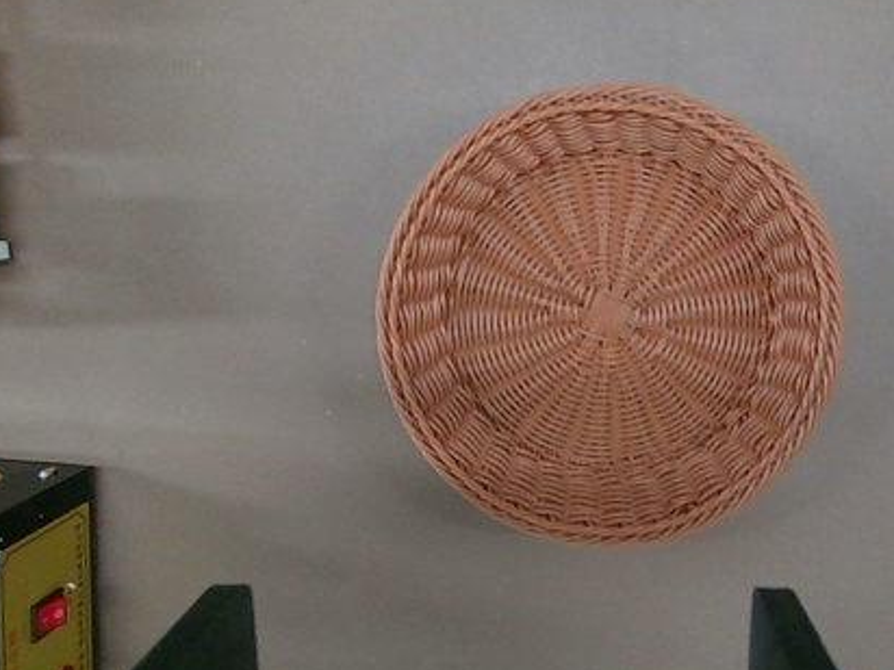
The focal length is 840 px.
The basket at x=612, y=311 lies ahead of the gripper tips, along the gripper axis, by 41.3 centimetres.
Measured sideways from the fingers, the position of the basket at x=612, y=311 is 4.2 centimetres to the right.
